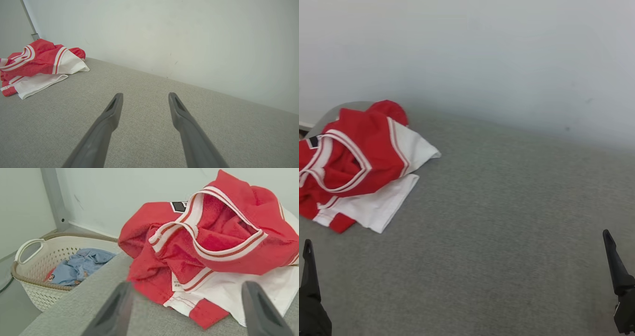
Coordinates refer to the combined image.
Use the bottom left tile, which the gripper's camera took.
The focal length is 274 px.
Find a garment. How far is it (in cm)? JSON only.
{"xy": [218, 247], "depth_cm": 28.0}
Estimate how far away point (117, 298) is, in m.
0.096
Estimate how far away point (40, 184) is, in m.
0.858
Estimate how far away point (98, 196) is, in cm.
87.8
